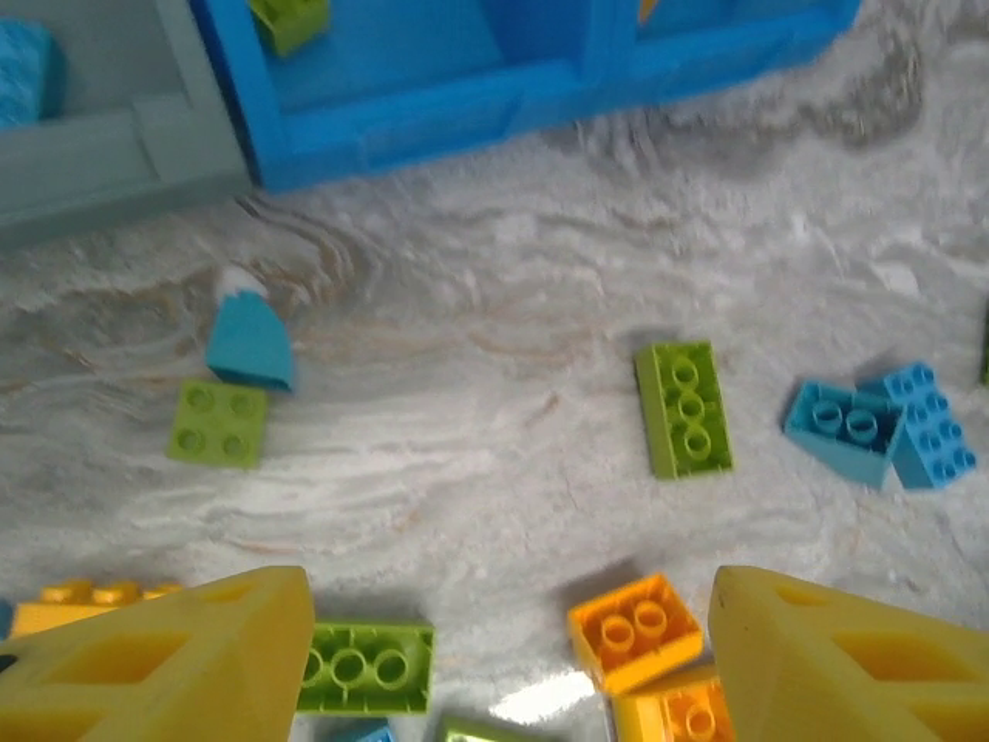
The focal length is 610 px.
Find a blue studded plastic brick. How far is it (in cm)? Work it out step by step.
Pixel: (932, 456)
Endpoints: (895, 373), (945, 484)
Size in the image = sqrt((945 - 895)**2 + (484 - 373)**2) = 122 px
Actual size ~ 6.2 cm
Depth = focal length * actual size / size in the image = 610 * 6.2 / 122 = 31.0 cm
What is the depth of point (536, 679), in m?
0.263
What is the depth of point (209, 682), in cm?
6.4
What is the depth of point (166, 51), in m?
0.274
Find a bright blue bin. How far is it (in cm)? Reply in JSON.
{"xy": [418, 104], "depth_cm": 24.2}
